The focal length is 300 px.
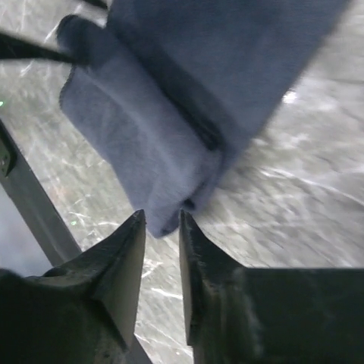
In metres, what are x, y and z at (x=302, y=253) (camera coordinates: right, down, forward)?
(0.078, 0.046, 0.196)

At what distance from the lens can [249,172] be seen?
7.85 inches

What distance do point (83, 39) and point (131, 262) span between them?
163 millimetres

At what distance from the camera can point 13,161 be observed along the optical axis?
1.456 ft

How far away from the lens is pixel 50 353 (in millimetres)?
49

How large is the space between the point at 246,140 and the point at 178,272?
15.5 centimetres

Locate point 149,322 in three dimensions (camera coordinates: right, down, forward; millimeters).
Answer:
(-39, 170, 358)

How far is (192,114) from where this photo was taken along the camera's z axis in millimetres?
205

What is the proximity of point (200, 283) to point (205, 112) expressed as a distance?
151 millimetres

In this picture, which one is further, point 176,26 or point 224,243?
point 224,243

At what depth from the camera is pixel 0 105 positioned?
41.8 centimetres

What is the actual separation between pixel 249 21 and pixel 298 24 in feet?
0.089

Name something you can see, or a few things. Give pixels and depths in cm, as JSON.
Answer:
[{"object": "rounded towel", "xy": [151, 144], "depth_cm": 20.1}]

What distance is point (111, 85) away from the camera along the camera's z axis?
20.1cm

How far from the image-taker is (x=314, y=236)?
187 millimetres

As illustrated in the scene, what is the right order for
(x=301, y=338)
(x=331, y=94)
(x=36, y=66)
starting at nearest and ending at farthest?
(x=301, y=338)
(x=331, y=94)
(x=36, y=66)

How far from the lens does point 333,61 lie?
0.148m

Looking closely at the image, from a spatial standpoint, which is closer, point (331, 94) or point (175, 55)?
point (331, 94)
